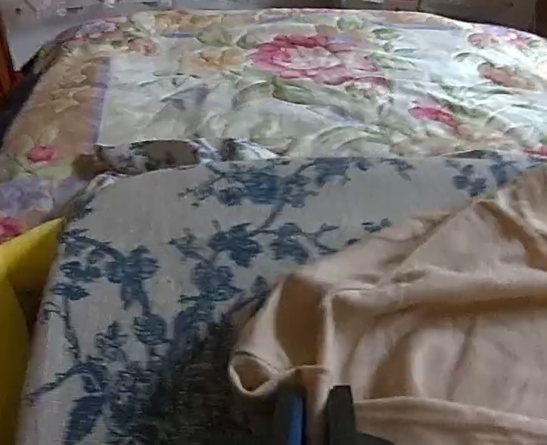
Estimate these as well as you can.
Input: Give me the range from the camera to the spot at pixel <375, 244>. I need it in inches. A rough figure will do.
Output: 7 in.
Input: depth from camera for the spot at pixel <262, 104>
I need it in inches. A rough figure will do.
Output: 32 in.
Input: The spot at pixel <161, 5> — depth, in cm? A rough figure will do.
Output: 168 cm.
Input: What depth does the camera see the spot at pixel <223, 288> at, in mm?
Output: 158 mm.
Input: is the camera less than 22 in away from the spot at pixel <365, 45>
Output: No.
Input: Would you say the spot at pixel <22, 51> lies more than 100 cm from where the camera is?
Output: Yes.
